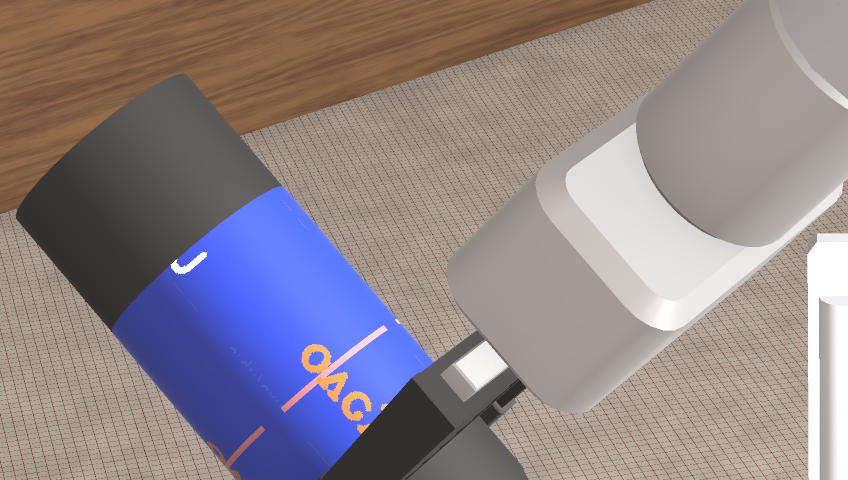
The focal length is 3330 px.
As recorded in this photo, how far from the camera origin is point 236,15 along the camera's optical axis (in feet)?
13.984

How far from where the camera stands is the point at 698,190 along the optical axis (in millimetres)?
764

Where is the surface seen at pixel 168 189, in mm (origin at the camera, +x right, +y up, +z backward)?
(-66, 13, -861)

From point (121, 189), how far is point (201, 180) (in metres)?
0.021

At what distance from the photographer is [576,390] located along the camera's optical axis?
2.531ft

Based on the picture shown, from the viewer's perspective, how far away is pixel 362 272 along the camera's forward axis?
3.902 meters

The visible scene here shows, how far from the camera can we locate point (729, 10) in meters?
4.667

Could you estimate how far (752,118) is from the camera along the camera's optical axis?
748 mm

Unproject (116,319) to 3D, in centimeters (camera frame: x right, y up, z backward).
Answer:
(-8.1, -2.1, -87.4)

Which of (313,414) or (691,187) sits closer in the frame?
(691,187)

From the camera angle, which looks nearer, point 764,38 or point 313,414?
point 764,38

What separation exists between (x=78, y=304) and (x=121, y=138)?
3.015 m

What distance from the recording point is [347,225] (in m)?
4.033

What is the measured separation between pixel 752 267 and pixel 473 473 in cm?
11.1

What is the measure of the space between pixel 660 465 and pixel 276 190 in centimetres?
256.5

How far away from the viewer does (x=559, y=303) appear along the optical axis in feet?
2.499

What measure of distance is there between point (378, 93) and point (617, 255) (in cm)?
369.2

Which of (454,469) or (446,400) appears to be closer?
(446,400)

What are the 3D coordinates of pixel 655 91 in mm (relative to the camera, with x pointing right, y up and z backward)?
(54, 35, -778)

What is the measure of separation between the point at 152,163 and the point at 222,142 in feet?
0.073

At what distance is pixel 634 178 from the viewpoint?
2.532 feet
